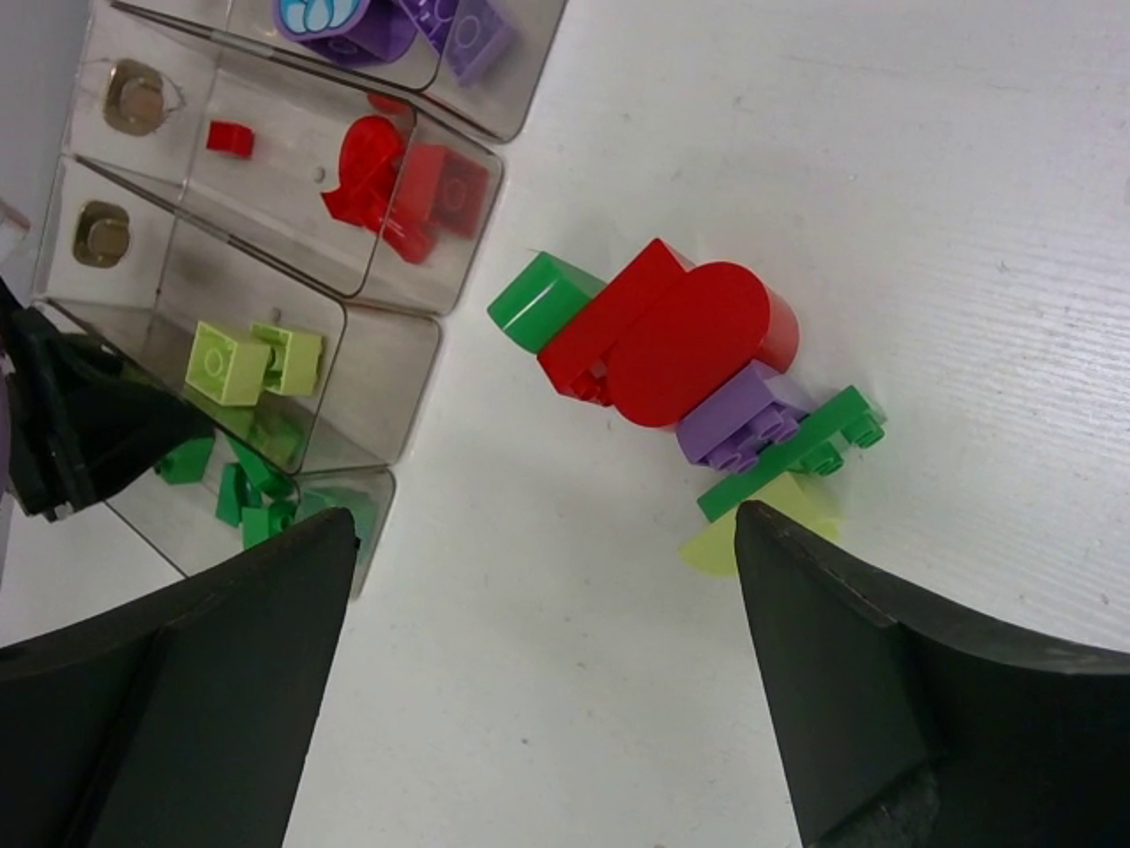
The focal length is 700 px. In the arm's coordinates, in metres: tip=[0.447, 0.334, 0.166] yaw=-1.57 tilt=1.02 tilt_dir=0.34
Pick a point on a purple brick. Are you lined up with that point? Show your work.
Purple brick: pixel (760, 410)
Going straight down, the gripper lands at: (694, 499)
Error right in the image ≈ 0.030 m
Error up in the image ≈ 0.027 m
Image right, in the arm's axes = (cos(yaw), sin(yaw)) = (cos(-1.57), sin(-1.57)) = (0.001, -1.000)
Image up, in the arm's axes = (-sin(yaw), cos(yaw)) = (1.000, 0.001)
Move = error right × image right + error up × image up = 0.030 × (0.001, -1.000) + 0.027 × (1.000, 0.001) = (0.027, -0.030) m
Goal = tip + move = (0.447, 0.334) + (0.027, -0.030) = (0.474, 0.304) m
Distance to move = √(0.027² + (-0.030)²) = 0.040 m
Lined up (within 0.02 m)? 0.040 ≥ 0.02, so no
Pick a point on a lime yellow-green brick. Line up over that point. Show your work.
Lime yellow-green brick: pixel (295, 352)
Going straight down, the gripper lands at: (694, 499)
Error right in the image ≈ -0.199 m
Error up in the image ≈ 0.069 m
Image right, in the arm's axes = (cos(yaw), sin(yaw)) = (cos(-1.57), sin(-1.57)) = (0.001, -1.000)
Image up, in the arm's axes = (-sin(yaw), cos(yaw)) = (1.000, 0.001)
Move = error right × image right + error up × image up = -0.199 × (0.001, -1.000) + 0.069 × (1.000, 0.001) = (0.069, 0.199) m
Goal = tip + move = (0.447, 0.334) + (0.069, 0.199) = (0.516, 0.533) m
Distance to move = √(0.069² + 0.199²) = 0.211 m
Lined up already (within 0.02 m)? 0.211 ≥ 0.02, so no
